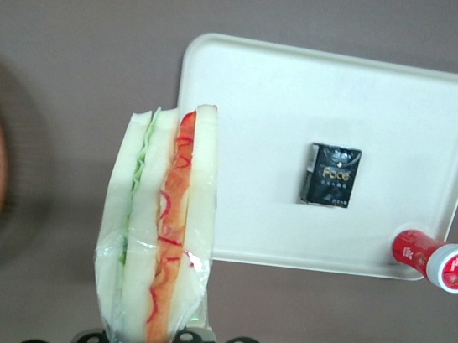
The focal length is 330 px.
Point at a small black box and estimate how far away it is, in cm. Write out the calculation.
Location: (330, 174)
Endpoints: (323, 204), (337, 147)
Span in the image = √((337 − 323)² + (204 − 147)²) = 59 px
True span ≈ 7.0 cm
Distance from the camera = focal length × true span / span in the image = 330 × 7.0 / 59 = 39.2 cm
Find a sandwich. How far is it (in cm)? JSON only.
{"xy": [159, 251], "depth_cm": 13.1}
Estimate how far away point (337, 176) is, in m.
0.39
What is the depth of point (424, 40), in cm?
38.2
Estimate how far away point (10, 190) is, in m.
0.40
